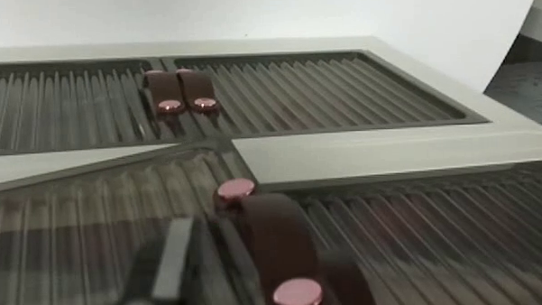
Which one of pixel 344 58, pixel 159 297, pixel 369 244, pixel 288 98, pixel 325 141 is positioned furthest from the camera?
pixel 344 58

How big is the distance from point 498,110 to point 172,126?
232mm

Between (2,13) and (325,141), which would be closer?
(325,141)

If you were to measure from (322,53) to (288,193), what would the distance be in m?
0.293

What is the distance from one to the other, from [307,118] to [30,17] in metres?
0.282

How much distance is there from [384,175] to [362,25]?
0.337m

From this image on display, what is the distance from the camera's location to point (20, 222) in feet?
1.074

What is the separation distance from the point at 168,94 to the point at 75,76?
0.330 feet

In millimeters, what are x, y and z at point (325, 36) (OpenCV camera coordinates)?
(54, -117, 675)

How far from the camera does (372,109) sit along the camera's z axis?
49.5 cm

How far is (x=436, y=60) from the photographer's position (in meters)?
0.725

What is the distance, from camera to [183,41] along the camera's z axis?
63.5 centimetres

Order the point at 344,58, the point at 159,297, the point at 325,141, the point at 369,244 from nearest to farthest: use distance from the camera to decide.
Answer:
the point at 159,297
the point at 369,244
the point at 325,141
the point at 344,58

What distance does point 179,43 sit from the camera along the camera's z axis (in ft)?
2.063

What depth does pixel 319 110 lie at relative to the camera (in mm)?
493

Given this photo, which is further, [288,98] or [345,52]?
[345,52]

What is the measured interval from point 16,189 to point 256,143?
0.143 metres

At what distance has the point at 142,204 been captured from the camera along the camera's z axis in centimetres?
34.5

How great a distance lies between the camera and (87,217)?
33.2 centimetres

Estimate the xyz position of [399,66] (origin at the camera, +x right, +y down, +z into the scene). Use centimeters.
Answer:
(11.3, -7.6, 58.7)

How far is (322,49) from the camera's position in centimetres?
64.0

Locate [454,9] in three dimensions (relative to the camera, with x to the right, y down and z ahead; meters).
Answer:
(0.193, -0.151, 0.708)

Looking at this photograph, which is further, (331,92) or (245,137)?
(331,92)
